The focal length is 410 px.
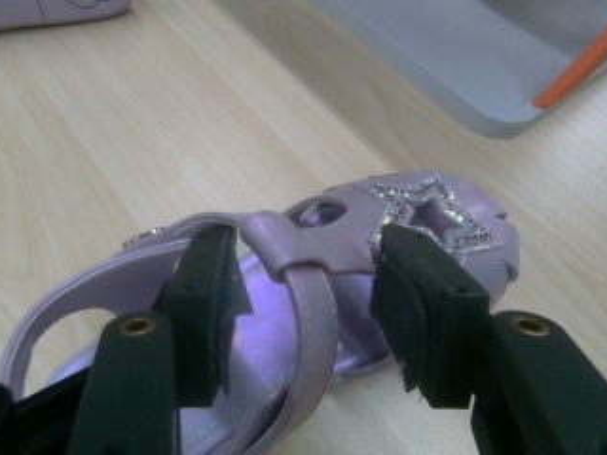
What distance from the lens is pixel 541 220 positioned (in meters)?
0.204

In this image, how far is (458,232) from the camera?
13.8 centimetres

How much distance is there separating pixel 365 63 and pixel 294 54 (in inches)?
1.62

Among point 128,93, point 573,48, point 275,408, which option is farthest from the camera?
point 573,48

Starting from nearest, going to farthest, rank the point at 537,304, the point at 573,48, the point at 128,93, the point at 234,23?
the point at 537,304
the point at 128,93
the point at 234,23
the point at 573,48

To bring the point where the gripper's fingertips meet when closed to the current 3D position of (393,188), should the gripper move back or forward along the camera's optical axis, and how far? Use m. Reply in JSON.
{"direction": "forward", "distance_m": 0.025}

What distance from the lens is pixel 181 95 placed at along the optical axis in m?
0.209

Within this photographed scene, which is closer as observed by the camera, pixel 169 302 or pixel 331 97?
pixel 169 302

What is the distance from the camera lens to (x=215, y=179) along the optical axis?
186 mm

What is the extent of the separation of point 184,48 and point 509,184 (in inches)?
7.36

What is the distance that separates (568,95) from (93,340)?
0.912 feet

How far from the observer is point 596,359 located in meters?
0.173

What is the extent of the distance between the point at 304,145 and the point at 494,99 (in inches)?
4.30

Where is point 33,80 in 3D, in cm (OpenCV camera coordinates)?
(-13.9, -7.6, 19.9)

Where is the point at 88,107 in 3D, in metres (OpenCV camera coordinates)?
(-0.107, -0.060, 0.196)

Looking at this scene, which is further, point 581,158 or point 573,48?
point 573,48

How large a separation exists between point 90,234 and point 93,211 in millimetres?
11

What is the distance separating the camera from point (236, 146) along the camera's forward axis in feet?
0.647

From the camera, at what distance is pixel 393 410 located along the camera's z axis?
0.491ft

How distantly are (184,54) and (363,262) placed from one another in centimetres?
18.3

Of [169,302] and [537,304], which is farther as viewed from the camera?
[537,304]

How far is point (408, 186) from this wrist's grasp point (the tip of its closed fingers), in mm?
51

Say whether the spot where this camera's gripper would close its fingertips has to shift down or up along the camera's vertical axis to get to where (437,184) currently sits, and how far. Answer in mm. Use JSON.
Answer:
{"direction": "up", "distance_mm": 22}

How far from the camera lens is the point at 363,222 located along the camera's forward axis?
11.6 cm

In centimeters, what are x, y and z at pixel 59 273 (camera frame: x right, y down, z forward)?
(-9.5, 1.8, 15.3)

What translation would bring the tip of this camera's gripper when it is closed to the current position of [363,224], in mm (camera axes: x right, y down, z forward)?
(17, -7, 1)

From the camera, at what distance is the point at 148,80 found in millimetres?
211
